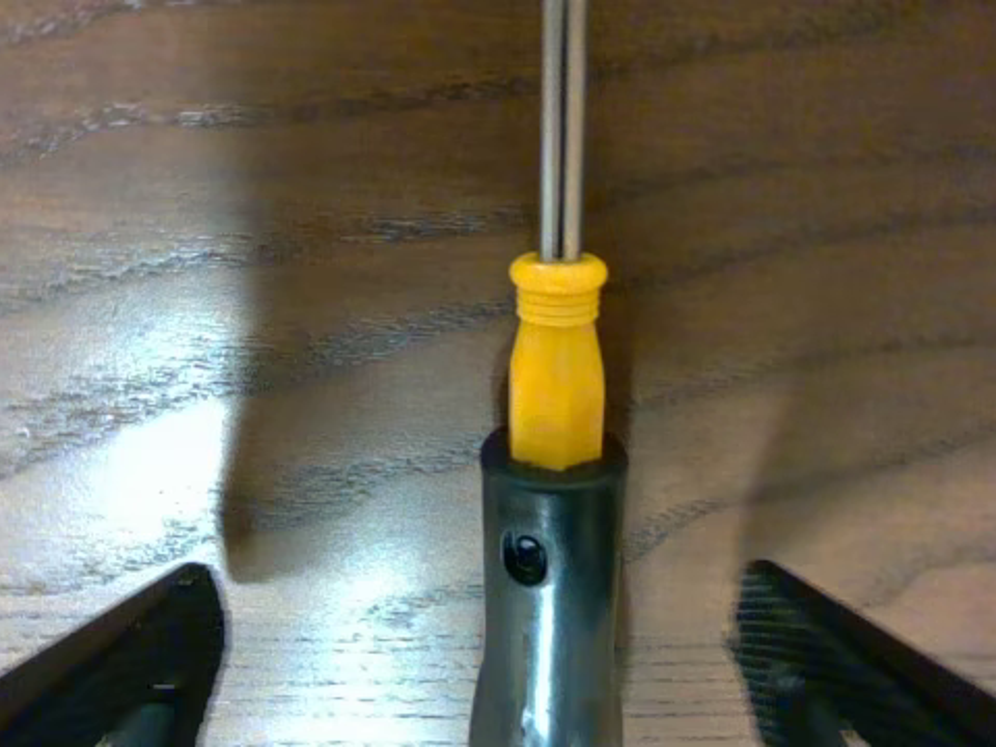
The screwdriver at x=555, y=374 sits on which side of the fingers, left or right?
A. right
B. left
A
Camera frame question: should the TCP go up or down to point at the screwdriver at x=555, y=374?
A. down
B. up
B
